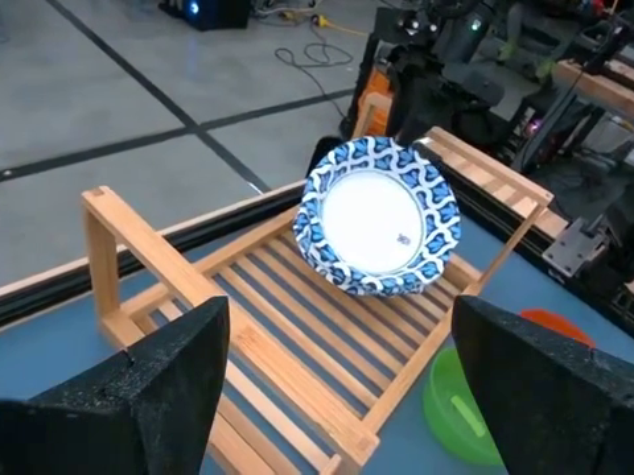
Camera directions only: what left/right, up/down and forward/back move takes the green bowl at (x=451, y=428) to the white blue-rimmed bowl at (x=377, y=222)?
left: 53 millimeters, then up: 198 millimeters, then forward: 99 millimeters

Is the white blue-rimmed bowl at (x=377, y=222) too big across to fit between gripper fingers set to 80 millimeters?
yes

